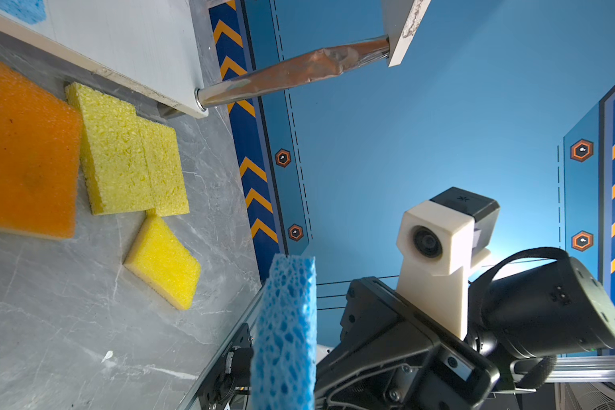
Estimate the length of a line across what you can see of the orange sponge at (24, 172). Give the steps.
True span ~ 11.5 cm
Opposite edges: (20, 233), (31, 82)
Apparent span = sqrt((31 - 20)**2 + (233 - 82)**2) = 151 px
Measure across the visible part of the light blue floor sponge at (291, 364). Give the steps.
True span ~ 1.8 cm
Opposite edges: (252, 363), (315, 365)
Apparent span = sqrt((315 - 252)**2 + (365 - 363)**2) = 63 px
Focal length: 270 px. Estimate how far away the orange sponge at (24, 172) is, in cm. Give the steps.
Distance from the camera = focal length * true span / apparent span = 270 * 11.5 / 151 = 20.6 cm
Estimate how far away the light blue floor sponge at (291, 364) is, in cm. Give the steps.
Distance from the camera = focal length * true span / apparent span = 270 * 1.8 / 63 = 7.7 cm
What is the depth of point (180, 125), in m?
0.455
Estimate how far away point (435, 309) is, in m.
0.178
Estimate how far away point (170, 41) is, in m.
0.342
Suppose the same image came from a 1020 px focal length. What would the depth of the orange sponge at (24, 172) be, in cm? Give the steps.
Distance from the camera = focal length * true span / apparent span = 1020 * 11.5 / 151 = 77.7 cm
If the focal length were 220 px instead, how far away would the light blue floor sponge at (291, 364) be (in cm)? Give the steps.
Distance from the camera = focal length * true span / apparent span = 220 * 1.8 / 63 = 6.3 cm
